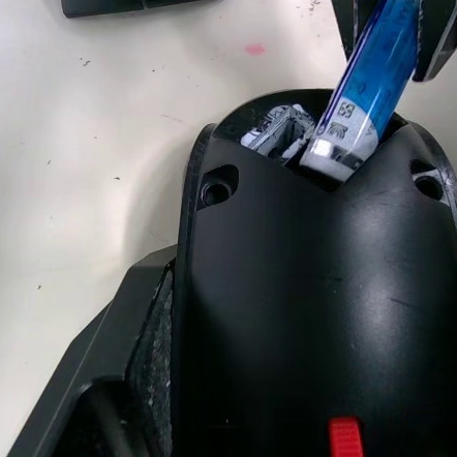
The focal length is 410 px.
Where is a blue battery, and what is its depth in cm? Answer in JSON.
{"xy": [353, 125], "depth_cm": 8.6}
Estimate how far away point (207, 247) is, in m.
0.077
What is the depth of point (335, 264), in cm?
7.8
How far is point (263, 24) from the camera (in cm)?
13.5
